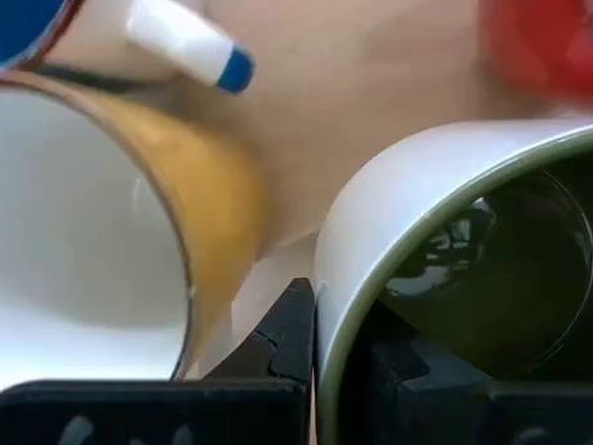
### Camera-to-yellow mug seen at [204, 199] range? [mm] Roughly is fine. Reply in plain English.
About 114 millimetres.

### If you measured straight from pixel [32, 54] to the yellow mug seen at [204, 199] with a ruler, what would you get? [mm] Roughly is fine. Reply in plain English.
Somewhere around 57 millimetres.

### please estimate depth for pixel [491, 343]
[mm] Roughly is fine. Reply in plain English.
Estimated at 144 millimetres.

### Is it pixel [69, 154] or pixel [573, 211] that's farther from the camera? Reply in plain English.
Probably pixel [573, 211].

